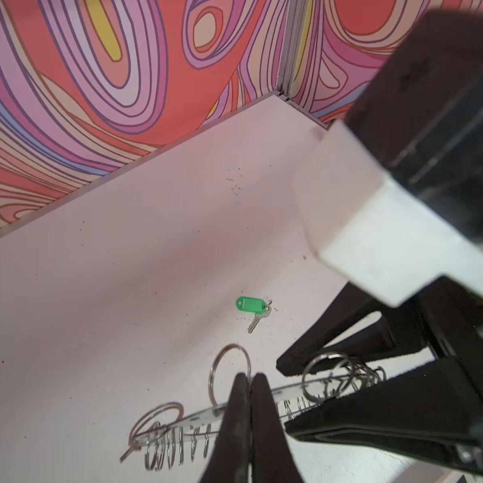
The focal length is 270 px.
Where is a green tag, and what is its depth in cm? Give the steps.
Position in the image: (247, 304)
Edges: (236, 302), (265, 307)
Apparent size = √((265 - 236)² + (307 - 302)²) = 29 px
Actual size ≈ 4.9 cm
Depth = focal length · actual size / apparent size = 270 · 4.9 / 29 = 45.6 cm
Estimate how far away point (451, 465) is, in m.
0.105
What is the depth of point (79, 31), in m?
0.422
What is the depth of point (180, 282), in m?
0.459
